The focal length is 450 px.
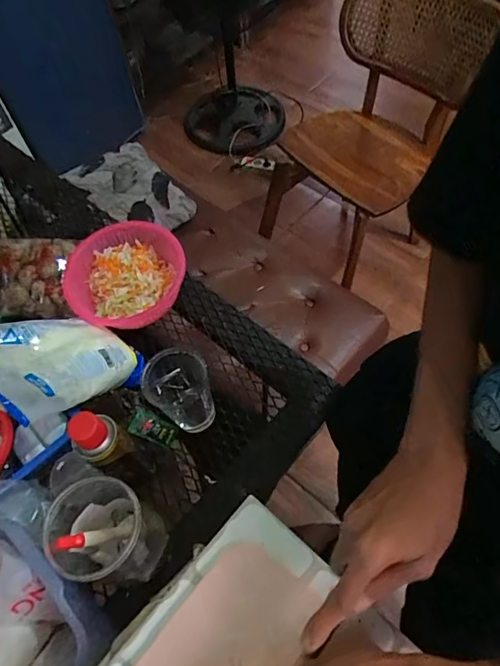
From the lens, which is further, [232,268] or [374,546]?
[232,268]

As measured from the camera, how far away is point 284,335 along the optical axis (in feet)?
3.575

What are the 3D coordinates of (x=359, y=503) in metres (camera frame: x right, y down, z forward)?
(0.087, 0.136, 0.359)

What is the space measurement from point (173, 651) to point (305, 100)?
2.296m

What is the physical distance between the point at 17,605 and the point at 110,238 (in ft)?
1.725

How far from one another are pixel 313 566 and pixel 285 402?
29.0cm

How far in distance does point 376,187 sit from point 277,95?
41.92 inches

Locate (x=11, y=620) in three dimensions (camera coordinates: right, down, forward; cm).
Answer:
(-23.2, 27.9, 43.7)

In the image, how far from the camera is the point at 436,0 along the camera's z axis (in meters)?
1.166

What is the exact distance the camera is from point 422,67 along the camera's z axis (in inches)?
48.22

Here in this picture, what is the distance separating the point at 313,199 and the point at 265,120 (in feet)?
1.610

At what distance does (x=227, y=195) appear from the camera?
1948 mm

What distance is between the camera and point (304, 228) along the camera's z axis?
1831mm

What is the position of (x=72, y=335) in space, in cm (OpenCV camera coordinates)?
(-24.8, 0.3, 62.6)

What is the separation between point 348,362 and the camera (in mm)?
1067

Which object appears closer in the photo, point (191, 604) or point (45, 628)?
point (191, 604)

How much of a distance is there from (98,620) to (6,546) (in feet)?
0.511

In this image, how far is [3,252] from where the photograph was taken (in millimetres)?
757

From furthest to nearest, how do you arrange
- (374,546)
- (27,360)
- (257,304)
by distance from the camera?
(257,304), (27,360), (374,546)

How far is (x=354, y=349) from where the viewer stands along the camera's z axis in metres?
1.082

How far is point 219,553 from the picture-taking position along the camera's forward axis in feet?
1.317

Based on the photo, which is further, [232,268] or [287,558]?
[232,268]

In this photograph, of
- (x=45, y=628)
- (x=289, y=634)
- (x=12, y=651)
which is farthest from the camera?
(x=45, y=628)
